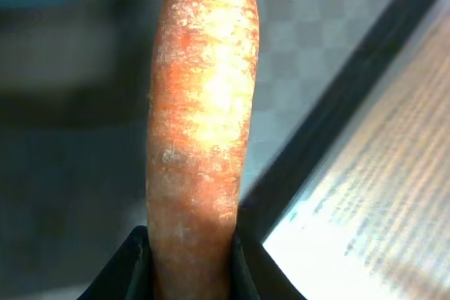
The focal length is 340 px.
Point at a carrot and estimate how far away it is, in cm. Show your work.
Location: (206, 38)
Edge pixels: (148, 131), (246, 142)
Span in pixels = √((246 - 148)² + (142 - 131)²) = 99 px
True span ≈ 2.4 cm
Depth = focal length × true span / span in pixels = 340 × 2.4 / 99 = 8.2 cm
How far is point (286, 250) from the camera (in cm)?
14.4
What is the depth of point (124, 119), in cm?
13.1
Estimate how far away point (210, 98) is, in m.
0.076
